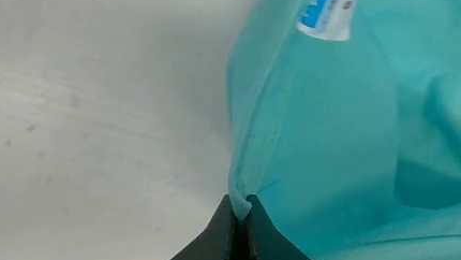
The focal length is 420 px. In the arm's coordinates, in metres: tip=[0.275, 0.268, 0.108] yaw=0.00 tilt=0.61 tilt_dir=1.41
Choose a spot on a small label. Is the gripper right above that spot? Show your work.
Small label: at (327, 17)
Where the gripper would land: (224, 128)
Error right in the image ≈ 0.055 m
Error up in the image ≈ 0.062 m
Image right, in the arm's axes = (cos(yaw), sin(yaw)) = (cos(0.00), sin(0.00)) = (1.000, 0.000)
Image up, in the arm's axes = (-sin(yaw), cos(yaw)) = (0.000, 1.000)
Move = error right × image right + error up × image up = 0.055 × (1.000, 0.000) + 0.062 × (0.000, 1.000) = (0.055, 0.062) m
Target = tip + move = (0.275, 0.268) + (0.055, 0.062) = (0.330, 0.330) m
Length of the move = √(0.055² + 0.062²) = 0.083 m
Lined up (within 0.02 m)? 0.083 ≥ 0.02, so no
